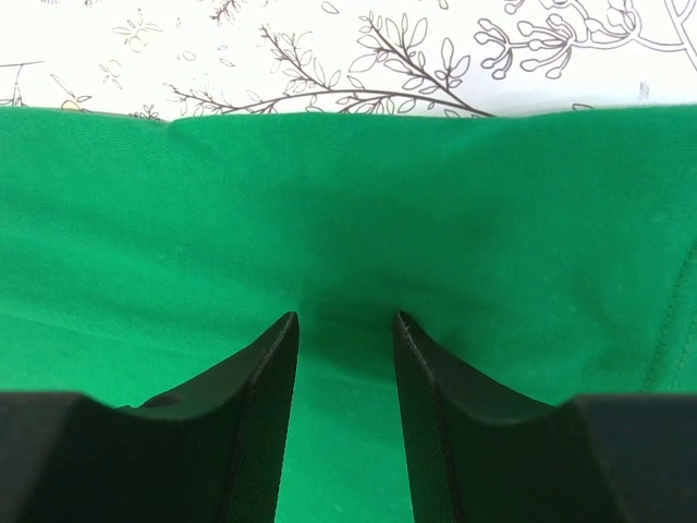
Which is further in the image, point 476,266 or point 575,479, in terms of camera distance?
point 476,266

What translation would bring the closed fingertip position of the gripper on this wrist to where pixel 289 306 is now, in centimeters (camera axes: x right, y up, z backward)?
(-2.1, 0.4, -1.2)

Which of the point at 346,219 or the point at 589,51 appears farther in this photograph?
the point at 346,219

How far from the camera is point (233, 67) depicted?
0.448 ft

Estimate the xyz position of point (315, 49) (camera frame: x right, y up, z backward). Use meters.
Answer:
(-0.010, 0.065, -0.128)

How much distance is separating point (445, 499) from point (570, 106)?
0.339ft

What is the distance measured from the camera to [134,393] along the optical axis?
207mm

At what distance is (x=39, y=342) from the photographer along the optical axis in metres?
0.208

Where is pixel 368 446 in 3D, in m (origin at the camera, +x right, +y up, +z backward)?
(0.008, -0.077, -0.182)

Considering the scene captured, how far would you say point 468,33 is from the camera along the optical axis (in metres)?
0.116

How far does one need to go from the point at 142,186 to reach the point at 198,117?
0.111 feet

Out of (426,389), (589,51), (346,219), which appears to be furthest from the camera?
(346,219)

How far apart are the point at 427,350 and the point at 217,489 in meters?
0.059

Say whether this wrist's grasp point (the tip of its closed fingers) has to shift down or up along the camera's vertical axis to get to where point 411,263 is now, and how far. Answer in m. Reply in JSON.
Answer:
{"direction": "up", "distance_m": 0.020}

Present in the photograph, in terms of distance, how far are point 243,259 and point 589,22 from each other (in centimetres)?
12.6

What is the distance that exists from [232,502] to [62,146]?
14.9 centimetres

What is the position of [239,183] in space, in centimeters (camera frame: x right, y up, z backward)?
(-3.7, 2.8, -14.5)

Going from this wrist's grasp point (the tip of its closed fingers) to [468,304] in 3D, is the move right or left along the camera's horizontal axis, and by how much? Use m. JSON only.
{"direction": "right", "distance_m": 0.040}

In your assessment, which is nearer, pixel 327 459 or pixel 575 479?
pixel 575 479

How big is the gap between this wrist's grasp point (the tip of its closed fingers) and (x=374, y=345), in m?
0.017

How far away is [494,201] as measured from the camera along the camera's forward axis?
123 mm

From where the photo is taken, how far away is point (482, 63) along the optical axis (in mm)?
117

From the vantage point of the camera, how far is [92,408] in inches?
1.43

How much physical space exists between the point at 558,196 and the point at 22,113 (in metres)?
0.190

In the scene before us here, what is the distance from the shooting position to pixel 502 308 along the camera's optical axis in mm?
134

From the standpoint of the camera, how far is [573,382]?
0.443 feet

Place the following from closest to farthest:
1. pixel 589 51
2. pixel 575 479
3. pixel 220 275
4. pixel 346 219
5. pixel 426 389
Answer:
pixel 575 479 → pixel 426 389 → pixel 589 51 → pixel 346 219 → pixel 220 275
